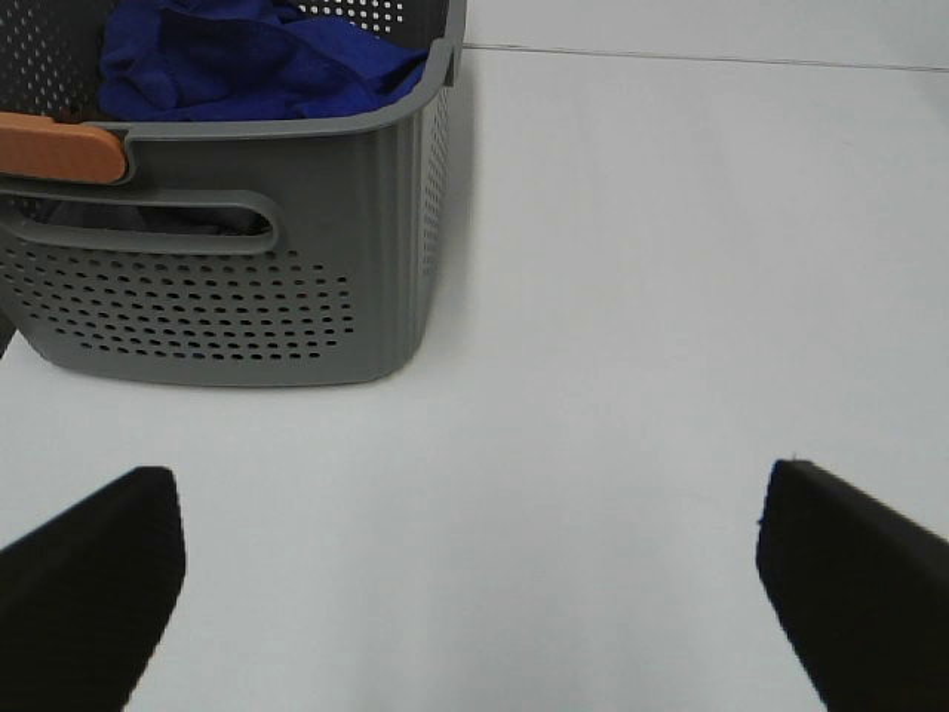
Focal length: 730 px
Question: Self-check: in my camera frame, up or down to aim at the orange grip?
Answer: Up.

Question: State whether the orange grip appears left or right of the gripper.
Answer: Left.

Question: How much left-right adjustment before the fingers are lined up with the grey perforated basket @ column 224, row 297?
Answer: Left: 0.118 meters.

Question: Teleop check — nudging the hand 0.6 meters forward, would it still be short of the grey perforated basket?
Answer: No.

